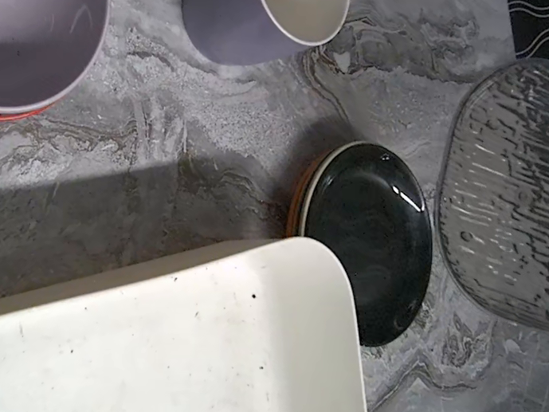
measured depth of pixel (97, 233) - 34.3 centimeters
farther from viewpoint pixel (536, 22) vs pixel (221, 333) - pixel (536, 22)
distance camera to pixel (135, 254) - 36.3 centimeters
